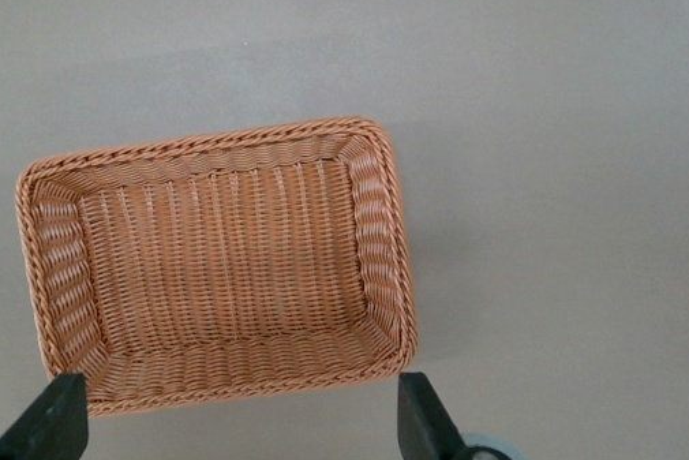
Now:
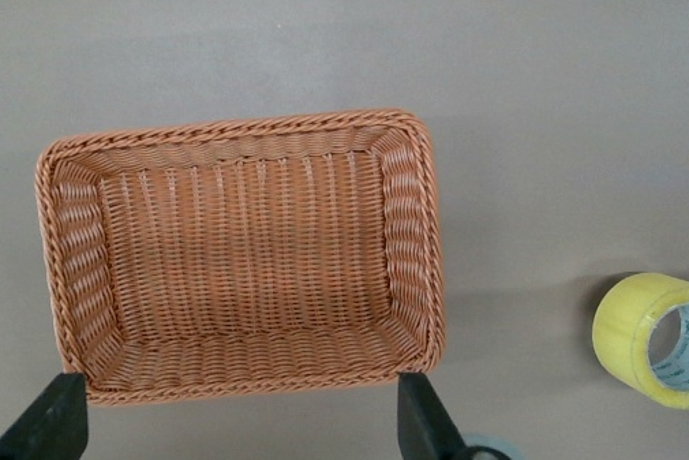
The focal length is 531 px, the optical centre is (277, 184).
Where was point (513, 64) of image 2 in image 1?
[471, 70]
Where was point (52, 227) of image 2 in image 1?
[33, 244]
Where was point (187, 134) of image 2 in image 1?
[158, 150]
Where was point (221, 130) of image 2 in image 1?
[191, 144]
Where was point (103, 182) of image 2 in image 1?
[82, 200]
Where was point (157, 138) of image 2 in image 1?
[130, 155]
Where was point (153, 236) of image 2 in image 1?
[133, 250]
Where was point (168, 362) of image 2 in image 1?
[152, 372]
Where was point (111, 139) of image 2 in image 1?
[86, 158]
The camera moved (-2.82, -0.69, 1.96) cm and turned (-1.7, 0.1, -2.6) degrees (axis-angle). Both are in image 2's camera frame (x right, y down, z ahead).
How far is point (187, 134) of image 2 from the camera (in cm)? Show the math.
Same point in image 1: (158, 150)
Lens distortion: small
Without the rotation = (158, 150) rotated by (1.7, -0.1, 2.6) degrees = (159, 129)
Shift in x = 159 - 187 = -28 px
Pixels from centre = 159 - 277 = -118 px
Depth = (focal length * move right - pixels from centre * move ahead) / shift = (531 * (-2.82) - (-118) * 1.96) / (-28) = (-1497.42 - (-231.28)) / (-28) = -1266.14 / (-28) = 45.2 cm
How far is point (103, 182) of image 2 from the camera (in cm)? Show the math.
Same point in image 1: (82, 200)
Lens distortion: small
Without the rotation = (82, 200) rotated by (1.7, -0.1, 2.6) degrees = (81, 175)
Shift in x = 81 - 103 = -22 px
Pixels from centre = 81 - 277 = -196 px
Depth = (focal length * move right - pixels from centre * move ahead) / shift = (531 * (-2.82) - (-196) * 1.96) / (-22) = (-1497.42 - (-384.16)) / (-22) = -1113.26 / (-22) = 50.6 cm
